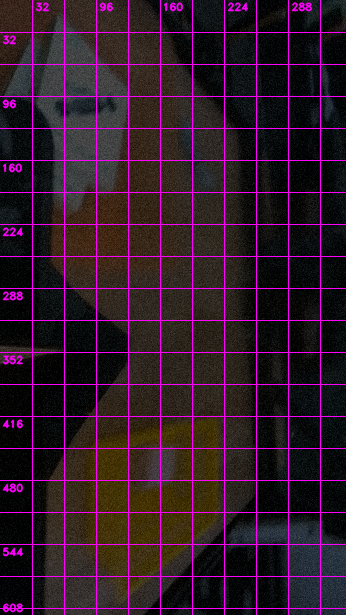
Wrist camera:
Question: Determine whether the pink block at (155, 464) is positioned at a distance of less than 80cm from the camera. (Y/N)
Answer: Y

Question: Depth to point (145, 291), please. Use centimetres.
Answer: 36.6

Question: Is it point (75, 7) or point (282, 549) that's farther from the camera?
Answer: point (282, 549)

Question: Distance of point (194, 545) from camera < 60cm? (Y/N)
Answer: Y

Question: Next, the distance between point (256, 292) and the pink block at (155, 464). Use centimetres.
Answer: 38.5

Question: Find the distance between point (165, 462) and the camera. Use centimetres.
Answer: 32.5

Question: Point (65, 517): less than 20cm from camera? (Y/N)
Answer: N

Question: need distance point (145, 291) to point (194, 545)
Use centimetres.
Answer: 34.1

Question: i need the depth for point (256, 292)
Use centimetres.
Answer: 59.4

